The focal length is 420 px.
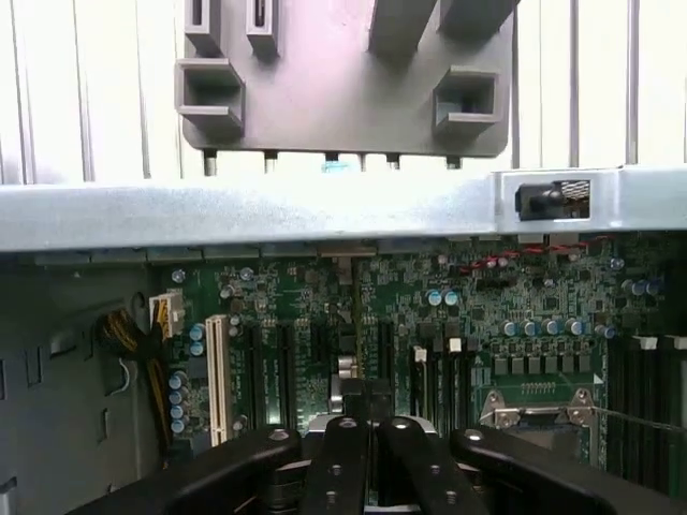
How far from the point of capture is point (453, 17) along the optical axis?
0.861 feet

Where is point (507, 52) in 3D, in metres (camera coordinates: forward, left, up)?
(0.273, -0.107, 0.138)

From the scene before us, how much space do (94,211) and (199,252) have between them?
0.149 ft

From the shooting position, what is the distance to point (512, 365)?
0.848ft

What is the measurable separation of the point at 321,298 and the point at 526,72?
0.659 ft

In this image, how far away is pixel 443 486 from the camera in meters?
0.079

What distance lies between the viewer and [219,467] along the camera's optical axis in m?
0.087

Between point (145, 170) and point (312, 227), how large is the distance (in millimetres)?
210

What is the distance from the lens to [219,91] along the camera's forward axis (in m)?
0.261

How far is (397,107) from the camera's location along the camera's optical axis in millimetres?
272

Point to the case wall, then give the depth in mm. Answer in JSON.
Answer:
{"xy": [269, 210], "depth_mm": 110}

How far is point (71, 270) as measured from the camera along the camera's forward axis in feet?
0.605

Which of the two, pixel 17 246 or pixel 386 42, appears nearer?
pixel 17 246

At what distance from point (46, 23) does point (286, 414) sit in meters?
0.295

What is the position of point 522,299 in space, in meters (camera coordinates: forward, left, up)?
(0.264, -0.113, -0.023)

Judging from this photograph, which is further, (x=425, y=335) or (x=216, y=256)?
(x=425, y=335)

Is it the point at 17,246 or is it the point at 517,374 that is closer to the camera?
the point at 17,246

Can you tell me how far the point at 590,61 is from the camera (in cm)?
27.6
